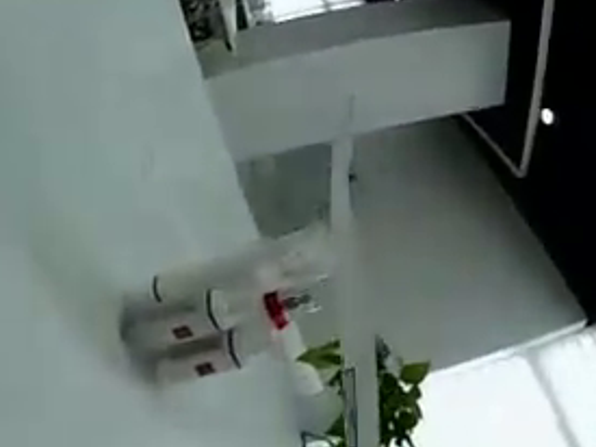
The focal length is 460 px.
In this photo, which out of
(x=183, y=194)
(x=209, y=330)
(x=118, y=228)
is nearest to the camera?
(x=209, y=330)

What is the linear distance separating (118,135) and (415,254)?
286.2cm

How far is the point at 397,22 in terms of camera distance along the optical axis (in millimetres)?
2734

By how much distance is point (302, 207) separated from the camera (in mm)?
3421

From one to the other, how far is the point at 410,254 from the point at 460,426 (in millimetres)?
1238

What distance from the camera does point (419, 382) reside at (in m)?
1.212

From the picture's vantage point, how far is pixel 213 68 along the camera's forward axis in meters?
2.691

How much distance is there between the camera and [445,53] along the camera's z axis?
2718 mm

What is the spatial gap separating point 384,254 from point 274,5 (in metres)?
3.942

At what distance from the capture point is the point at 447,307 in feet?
9.292

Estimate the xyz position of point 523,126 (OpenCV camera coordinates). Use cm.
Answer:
(165.8, -73.9, 306.8)

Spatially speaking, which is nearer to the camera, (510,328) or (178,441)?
(178,441)

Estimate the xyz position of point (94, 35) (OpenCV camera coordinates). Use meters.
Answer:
(-0.223, -0.199, 0.428)

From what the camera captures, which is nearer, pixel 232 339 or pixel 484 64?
pixel 232 339

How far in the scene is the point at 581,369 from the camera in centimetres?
238.6

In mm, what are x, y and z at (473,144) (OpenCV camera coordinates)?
(1516, -704, 3753)

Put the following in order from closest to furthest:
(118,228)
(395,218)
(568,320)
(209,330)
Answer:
1. (209,330)
2. (118,228)
3. (568,320)
4. (395,218)

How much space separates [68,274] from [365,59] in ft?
8.782

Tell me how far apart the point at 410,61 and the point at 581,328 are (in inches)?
82.69

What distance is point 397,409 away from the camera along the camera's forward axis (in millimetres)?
1113

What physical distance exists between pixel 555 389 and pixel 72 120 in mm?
2885

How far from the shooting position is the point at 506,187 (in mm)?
3394

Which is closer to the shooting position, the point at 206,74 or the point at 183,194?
the point at 183,194
